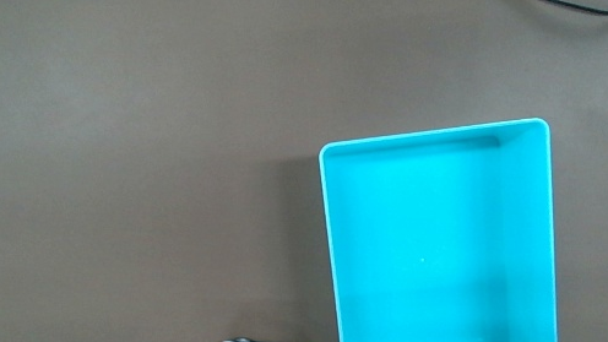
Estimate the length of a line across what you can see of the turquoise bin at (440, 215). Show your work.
Actual size ≈ 25.6 cm
Edge pixels: (334, 284), (553, 260)
Size in the image = sqrt((553 - 334)^2 + (284 - 260)^2) = 220 px
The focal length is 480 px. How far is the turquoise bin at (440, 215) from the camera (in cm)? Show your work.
Depth = focal length * actual size / size in the image = 480 * 25.6 / 220 = 55.9 cm
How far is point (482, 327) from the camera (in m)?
0.627
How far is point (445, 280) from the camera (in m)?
0.617
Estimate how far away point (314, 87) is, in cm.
58.1
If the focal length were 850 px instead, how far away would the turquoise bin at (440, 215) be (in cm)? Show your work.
Depth = focal length * actual size / size in the image = 850 * 25.6 / 220 = 98.9 cm
